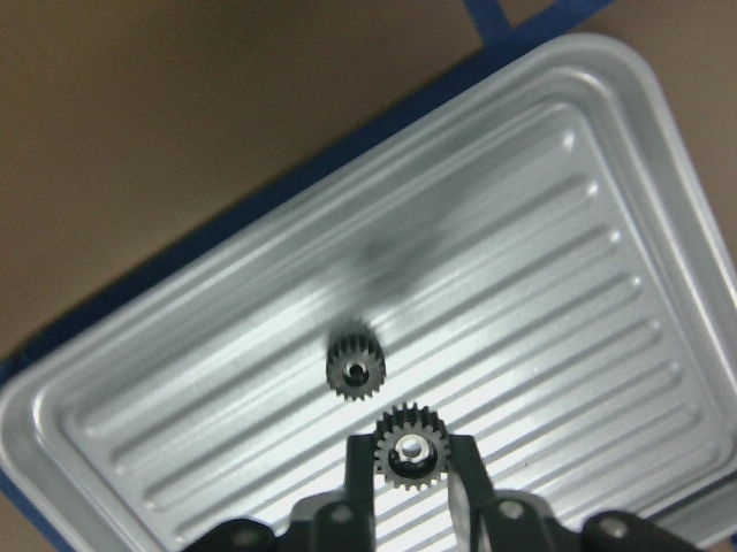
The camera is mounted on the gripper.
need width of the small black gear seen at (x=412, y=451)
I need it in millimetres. It measures about 19 mm.
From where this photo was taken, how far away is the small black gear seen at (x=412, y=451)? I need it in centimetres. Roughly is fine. 15 cm.
